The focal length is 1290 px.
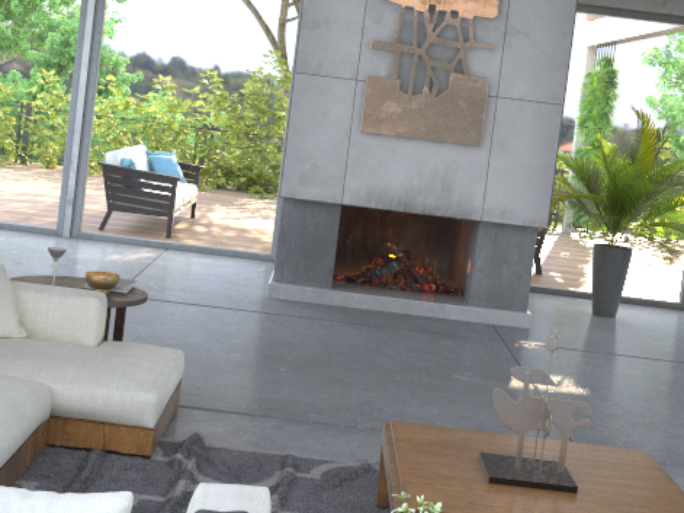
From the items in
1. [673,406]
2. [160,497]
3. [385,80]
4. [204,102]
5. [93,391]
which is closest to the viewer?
[160,497]

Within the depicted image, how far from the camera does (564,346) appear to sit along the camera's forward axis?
923 centimetres

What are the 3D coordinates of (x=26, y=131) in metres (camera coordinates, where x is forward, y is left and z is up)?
(11.78, 2.89, 1.15)

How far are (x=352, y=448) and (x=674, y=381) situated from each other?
130 inches

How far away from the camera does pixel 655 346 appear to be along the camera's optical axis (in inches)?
382

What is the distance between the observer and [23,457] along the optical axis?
16.0ft

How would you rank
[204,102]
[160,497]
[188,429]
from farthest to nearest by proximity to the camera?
[204,102] → [188,429] → [160,497]

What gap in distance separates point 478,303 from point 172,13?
4.04 metres

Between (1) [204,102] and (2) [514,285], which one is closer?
(2) [514,285]

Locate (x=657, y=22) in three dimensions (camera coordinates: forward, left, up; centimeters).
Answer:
(1167, -289, 214)

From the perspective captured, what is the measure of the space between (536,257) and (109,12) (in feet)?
14.8

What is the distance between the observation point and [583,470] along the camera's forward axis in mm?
4638

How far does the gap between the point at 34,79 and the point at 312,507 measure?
773cm

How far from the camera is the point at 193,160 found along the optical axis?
11.8 metres

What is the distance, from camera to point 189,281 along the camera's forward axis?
10.1m

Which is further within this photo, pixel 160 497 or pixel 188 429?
pixel 188 429

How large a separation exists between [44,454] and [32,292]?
1.02 meters

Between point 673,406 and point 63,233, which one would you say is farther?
point 63,233

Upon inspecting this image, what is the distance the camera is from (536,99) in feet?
31.6

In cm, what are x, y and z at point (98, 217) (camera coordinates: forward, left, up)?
(1188, 225, 36)

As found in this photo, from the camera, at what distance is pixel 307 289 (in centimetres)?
979

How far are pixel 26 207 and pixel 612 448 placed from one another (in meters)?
8.00

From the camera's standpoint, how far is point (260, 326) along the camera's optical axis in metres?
8.59
